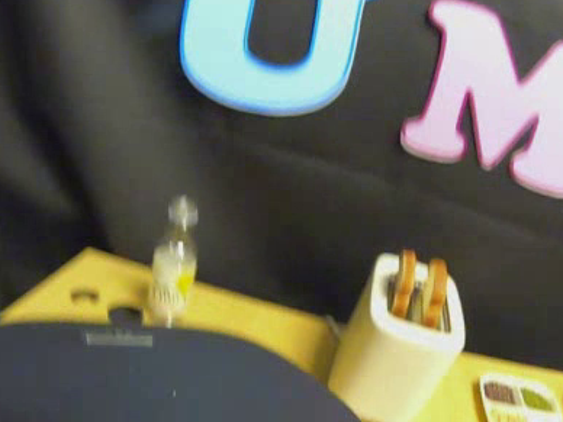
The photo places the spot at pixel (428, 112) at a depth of 712 mm.
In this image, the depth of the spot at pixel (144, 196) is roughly 739 mm.
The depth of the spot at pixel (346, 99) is 713 mm.
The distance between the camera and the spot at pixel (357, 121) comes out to 721 mm.
